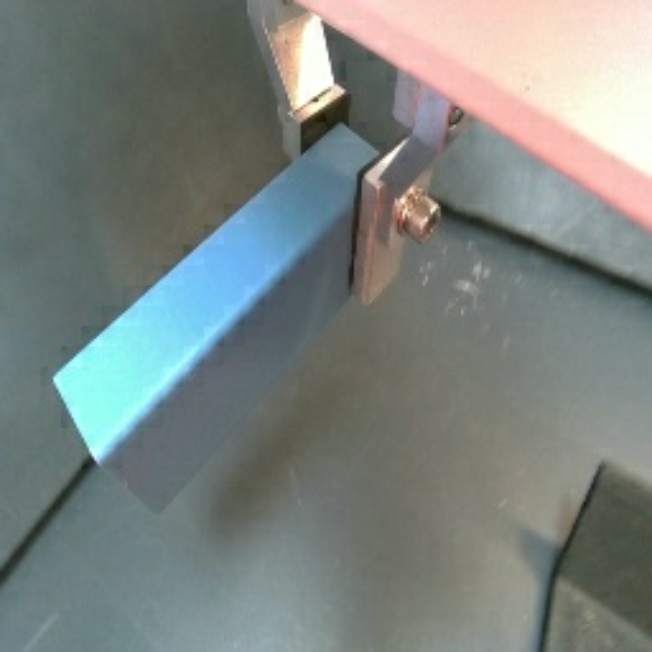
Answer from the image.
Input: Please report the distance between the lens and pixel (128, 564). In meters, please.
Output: Estimated at 0.180 meters.
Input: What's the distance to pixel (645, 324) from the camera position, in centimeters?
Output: 22.9 centimeters.
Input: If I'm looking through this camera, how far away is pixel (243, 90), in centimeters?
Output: 26.7 centimeters from the camera.
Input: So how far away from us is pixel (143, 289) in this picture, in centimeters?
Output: Estimated at 21.9 centimeters.
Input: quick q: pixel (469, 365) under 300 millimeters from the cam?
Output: yes
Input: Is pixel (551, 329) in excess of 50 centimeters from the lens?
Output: no
